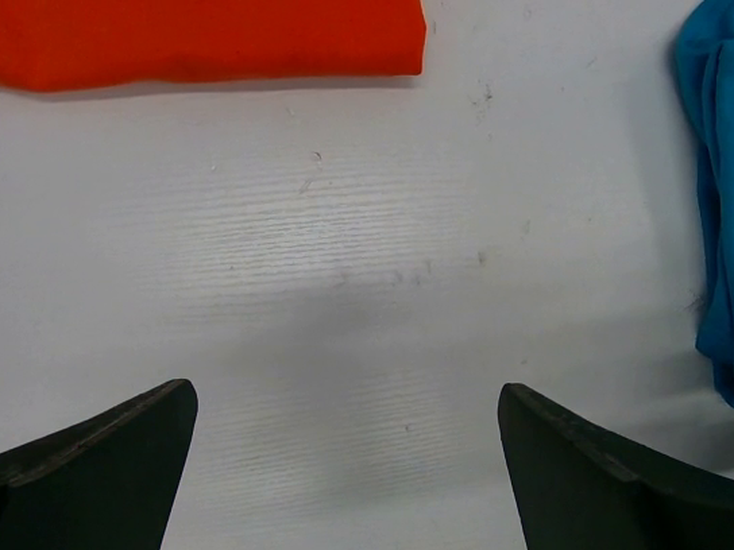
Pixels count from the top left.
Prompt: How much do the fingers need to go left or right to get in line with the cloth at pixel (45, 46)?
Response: 142 mm to the left

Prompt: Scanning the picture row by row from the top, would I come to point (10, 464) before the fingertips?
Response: no

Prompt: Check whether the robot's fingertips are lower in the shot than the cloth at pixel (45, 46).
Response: yes

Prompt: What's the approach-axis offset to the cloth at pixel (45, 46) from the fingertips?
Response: 171 mm

